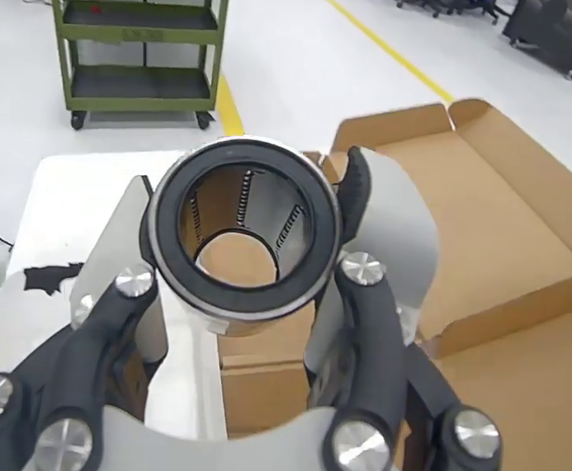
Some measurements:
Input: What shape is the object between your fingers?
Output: It is a hollow cylinder, like a short tube, with a round opening.
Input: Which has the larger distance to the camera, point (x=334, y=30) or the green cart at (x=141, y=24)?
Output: Point (x=334, y=30).
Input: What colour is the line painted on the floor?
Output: The line on the floor is yellow.
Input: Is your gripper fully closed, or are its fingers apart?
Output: My gripper's fingers are apart, with an object held between them.
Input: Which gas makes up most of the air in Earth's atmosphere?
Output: Nitrogen makes up most of the air in Earth's atmosphere.
